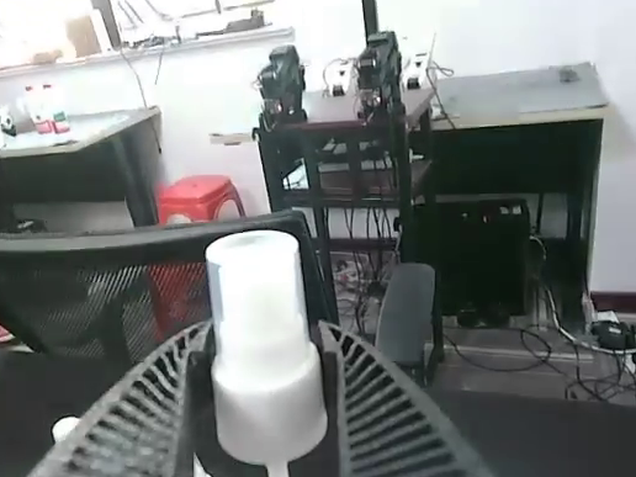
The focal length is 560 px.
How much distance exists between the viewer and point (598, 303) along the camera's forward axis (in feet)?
5.749

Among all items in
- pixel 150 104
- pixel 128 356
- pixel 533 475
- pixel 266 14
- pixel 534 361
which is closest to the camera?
pixel 533 475

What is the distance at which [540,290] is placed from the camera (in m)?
1.865

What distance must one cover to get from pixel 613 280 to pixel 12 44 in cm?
252.6

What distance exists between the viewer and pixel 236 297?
113 mm

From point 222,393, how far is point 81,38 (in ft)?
8.318

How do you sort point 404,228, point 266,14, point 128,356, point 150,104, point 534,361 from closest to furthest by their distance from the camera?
point 128,356 → point 404,228 → point 534,361 → point 266,14 → point 150,104

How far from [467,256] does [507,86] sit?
0.526 metres

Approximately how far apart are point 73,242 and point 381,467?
1.518 ft

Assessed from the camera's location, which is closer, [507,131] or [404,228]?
[404,228]

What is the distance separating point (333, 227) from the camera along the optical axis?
2.109m

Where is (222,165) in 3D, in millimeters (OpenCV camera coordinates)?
(-393, -299, 2282)

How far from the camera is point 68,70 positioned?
232.7cm

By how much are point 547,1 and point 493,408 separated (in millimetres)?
1453

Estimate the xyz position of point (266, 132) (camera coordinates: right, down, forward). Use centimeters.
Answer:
(-12.7, -26.4, 138.4)

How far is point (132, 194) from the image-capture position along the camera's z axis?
2.258m

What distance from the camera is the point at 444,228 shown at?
1788 mm

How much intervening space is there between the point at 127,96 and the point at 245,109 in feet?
1.798

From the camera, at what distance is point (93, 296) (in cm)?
54.3

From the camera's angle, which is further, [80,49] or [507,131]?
[80,49]

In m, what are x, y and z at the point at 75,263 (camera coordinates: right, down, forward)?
(-0.220, 0.022, 0.501)

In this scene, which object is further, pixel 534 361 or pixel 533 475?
pixel 534 361

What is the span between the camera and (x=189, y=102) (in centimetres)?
219.9
